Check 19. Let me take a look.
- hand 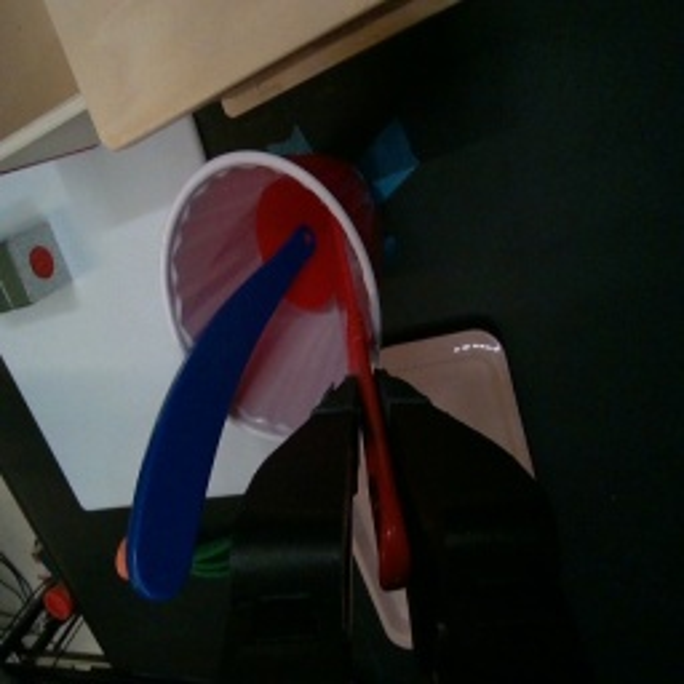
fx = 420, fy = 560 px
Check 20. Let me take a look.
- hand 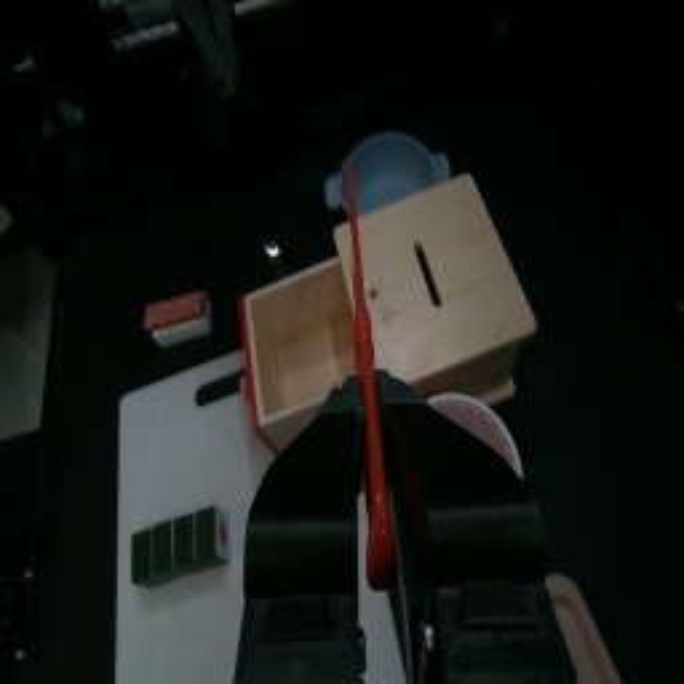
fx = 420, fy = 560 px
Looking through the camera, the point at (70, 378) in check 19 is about 39.5 centimetres away.
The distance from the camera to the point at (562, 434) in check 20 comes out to 44.5 centimetres.
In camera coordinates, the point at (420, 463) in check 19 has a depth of 8.6 centimetres.
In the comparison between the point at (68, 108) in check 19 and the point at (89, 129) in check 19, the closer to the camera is the point at (68, 108) in check 19.
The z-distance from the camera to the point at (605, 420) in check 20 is 44.5 centimetres.
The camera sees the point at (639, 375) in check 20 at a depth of 46.0 centimetres.
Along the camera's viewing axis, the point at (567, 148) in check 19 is 23.6 centimetres out.
